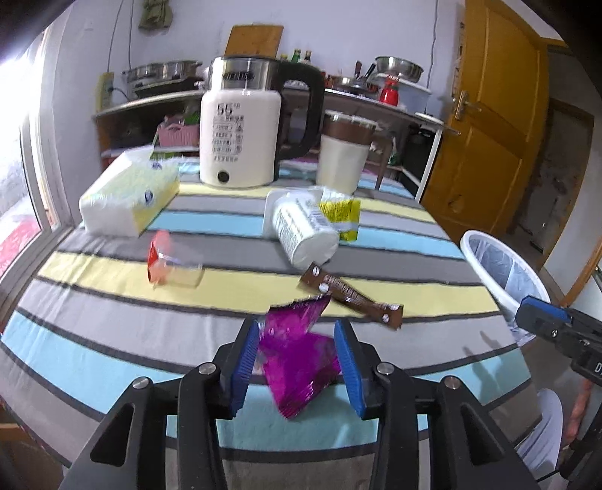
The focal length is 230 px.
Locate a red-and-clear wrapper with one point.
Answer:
[169,264]

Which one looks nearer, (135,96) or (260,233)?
(260,233)

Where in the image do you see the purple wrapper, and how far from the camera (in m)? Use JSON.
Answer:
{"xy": [297, 357], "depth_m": 0.130}

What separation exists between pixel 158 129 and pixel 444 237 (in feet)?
3.852

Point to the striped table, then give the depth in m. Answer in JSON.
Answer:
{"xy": [112, 346], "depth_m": 0.124}

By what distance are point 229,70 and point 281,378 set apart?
37.5 centimetres

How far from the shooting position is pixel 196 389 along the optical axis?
64 millimetres

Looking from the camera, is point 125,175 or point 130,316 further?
point 125,175

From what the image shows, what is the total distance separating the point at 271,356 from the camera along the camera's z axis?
13.4 cm

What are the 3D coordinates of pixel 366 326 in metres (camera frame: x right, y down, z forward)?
(0.056, 0.052, 0.179)

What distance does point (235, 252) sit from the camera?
0.752 ft

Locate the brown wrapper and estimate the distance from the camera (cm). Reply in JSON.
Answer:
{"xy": [349, 296], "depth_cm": 19.2}

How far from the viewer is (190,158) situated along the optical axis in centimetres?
45.9

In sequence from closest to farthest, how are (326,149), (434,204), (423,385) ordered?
(423,385) < (326,149) < (434,204)

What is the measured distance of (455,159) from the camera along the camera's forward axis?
0.965 metres

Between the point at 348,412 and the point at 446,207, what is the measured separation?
1.408m

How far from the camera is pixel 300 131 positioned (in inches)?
43.28

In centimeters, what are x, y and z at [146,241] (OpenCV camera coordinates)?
(-17.2, -2.5, 22.1)

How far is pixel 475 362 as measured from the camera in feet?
0.508

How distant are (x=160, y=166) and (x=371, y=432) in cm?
38.0

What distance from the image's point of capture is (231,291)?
0.190 m

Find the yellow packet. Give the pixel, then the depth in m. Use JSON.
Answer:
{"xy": [340, 215], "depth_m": 0.251}
